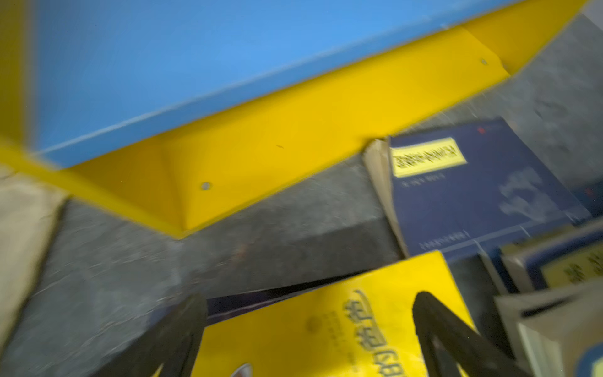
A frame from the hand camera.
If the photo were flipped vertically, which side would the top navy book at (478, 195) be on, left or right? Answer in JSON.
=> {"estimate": "right"}
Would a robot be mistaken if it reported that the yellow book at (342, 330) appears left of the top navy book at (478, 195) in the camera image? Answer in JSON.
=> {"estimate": "no"}
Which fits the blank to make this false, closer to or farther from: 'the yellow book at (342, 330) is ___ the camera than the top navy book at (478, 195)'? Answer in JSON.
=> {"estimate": "farther from"}
